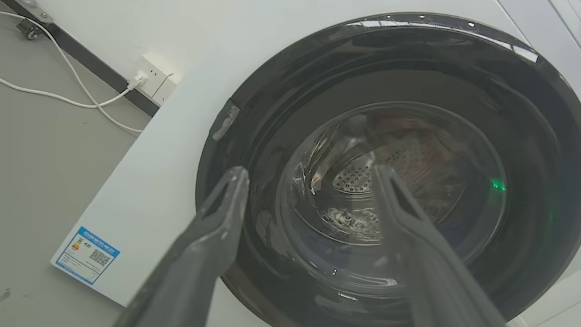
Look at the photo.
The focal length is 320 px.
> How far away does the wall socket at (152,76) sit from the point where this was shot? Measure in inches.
40.6 in or so.
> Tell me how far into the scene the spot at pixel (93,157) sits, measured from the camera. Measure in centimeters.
Around 83.6 cm.
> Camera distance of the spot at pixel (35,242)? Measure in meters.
Looks like 0.607 m.
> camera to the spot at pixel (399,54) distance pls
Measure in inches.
Roughly 12.9 in from the viewpoint.
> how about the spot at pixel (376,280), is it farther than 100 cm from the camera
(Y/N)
N
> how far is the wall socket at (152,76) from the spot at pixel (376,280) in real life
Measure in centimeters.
Around 90.5 cm.
